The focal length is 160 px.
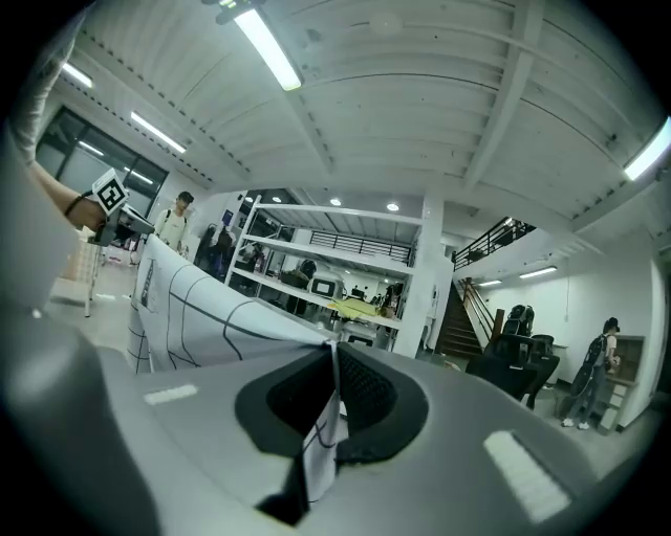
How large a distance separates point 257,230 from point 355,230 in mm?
5625

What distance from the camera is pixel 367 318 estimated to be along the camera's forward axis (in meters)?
1.154

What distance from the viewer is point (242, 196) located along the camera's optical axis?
479.4cm

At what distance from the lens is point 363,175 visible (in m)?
2.084

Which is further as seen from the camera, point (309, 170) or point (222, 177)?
point (222, 177)

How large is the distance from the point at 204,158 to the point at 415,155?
13.475 ft

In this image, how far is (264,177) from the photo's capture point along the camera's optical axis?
2756 mm

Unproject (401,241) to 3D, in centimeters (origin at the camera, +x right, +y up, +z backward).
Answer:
(72.9, 28.2, -174.9)

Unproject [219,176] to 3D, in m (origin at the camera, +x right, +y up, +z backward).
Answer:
(-3.043, 2.305, -3.212)

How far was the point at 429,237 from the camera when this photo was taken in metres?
1.588

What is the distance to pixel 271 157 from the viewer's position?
2.293 meters

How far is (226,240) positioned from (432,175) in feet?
17.367

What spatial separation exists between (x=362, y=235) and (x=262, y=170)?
2.480 metres

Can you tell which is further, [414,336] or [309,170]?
[309,170]

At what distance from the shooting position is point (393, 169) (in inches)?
76.42

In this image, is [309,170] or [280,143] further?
[309,170]

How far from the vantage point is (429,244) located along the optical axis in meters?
1.569
